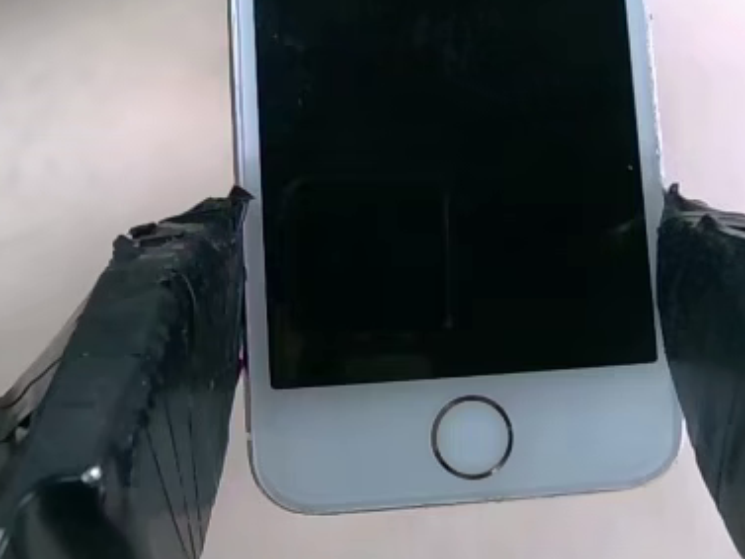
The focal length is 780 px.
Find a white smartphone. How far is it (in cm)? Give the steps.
Position in the image: (445, 91)
Edges: (235, 107), (650, 89)
Size in the image = sqrt((650 - 235)^2 + (107 - 89)^2) = 415 px
Physical size: about 5.3 cm
Distance from the camera = focal length * physical size / size in the image = 780 * 5.3 / 415 = 10.0 cm
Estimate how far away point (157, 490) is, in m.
0.062
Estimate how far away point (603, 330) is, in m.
0.095
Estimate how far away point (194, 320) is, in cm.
7.2
